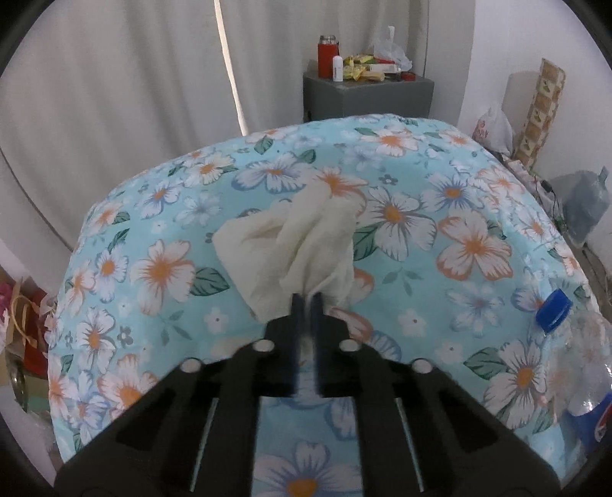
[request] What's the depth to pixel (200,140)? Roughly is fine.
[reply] 31in
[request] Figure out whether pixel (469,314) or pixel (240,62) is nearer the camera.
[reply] pixel (469,314)
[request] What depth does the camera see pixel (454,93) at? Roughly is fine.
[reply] 32in
